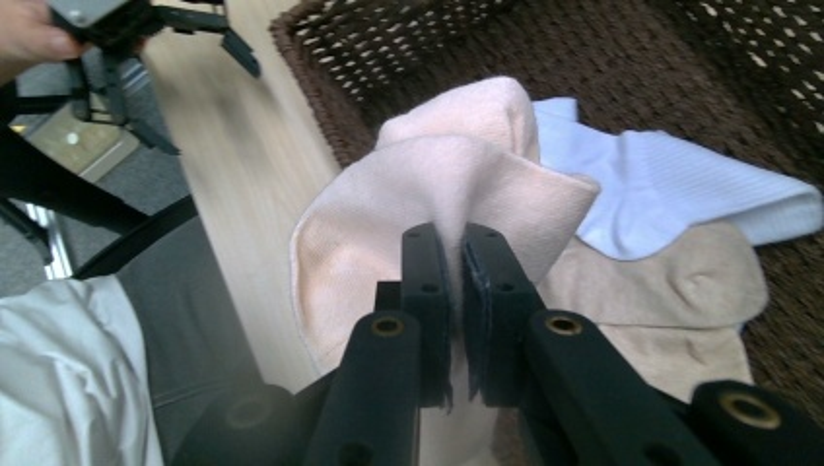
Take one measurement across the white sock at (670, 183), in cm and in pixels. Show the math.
Physical span ≈ 7.5 cm
Endpoints: (646, 255), (685, 143)
Span in pixels = √((685 - 646)² + (255 - 143)²) = 119 px
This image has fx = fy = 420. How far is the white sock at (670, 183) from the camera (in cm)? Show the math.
Depth = focal length × physical span / span in pixels = 420 × 7.5 / 119 = 26.5 cm
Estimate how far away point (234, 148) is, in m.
0.39
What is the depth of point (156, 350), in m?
0.44
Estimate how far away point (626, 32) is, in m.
0.31
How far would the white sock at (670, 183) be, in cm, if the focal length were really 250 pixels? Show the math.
Depth = focal length × physical span / span in pixels = 250 × 7.5 / 119 = 15.8 cm
